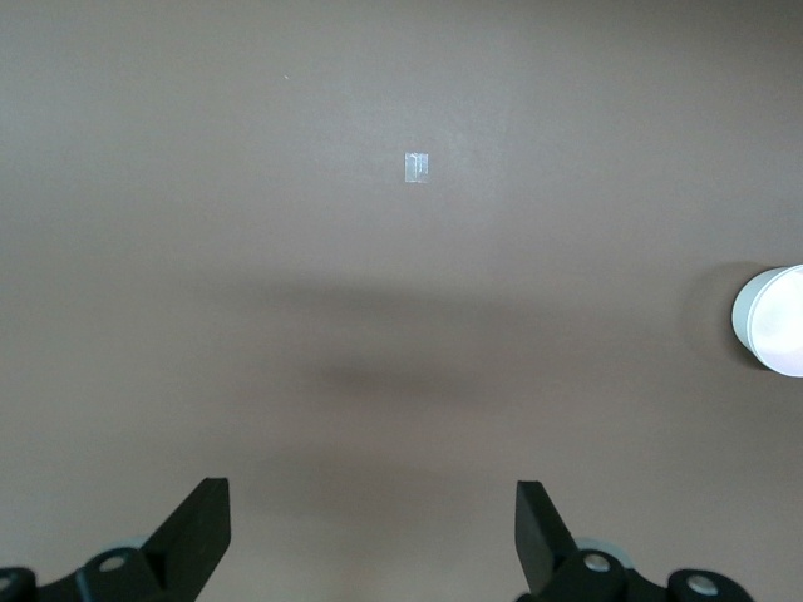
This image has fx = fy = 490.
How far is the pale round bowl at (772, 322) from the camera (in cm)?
53.0
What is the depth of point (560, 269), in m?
0.535
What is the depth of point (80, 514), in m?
0.608
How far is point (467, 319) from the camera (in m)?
0.549
